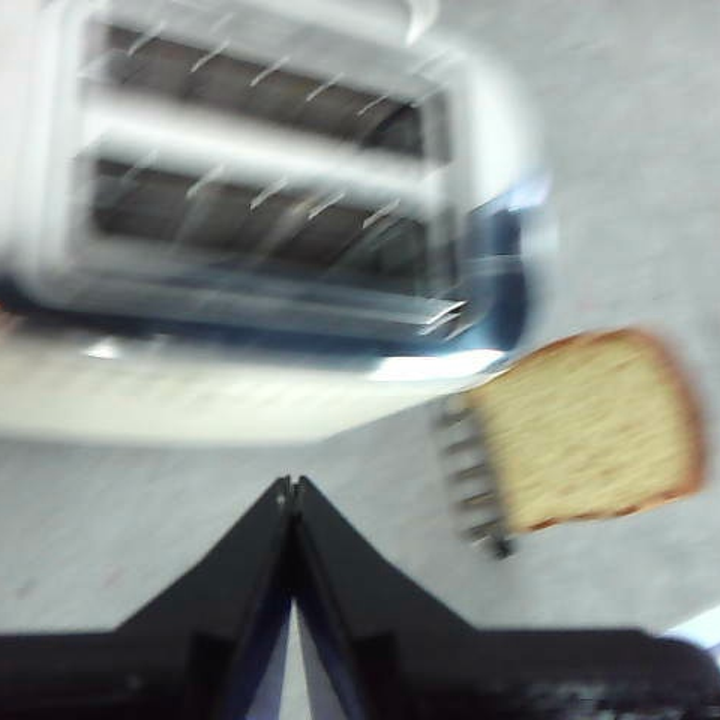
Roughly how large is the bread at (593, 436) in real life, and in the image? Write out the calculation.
Physical size ~ 10.8 cm
Edges: (561, 339), (619, 514)
Size in the image = sqrt((619 - 561)**2 + (514 - 339)**2) = 184 px
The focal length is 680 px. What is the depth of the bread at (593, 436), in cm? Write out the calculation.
Depth = focal length * physical size / size in the image = 680 * 10.8 / 184 = 39.9 cm
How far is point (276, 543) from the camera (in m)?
0.103
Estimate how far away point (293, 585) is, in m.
0.116
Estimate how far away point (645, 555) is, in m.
0.520
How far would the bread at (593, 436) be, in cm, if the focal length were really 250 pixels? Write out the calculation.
Depth = focal length * physical size / size in the image = 250 * 10.8 / 184 = 14.7 cm
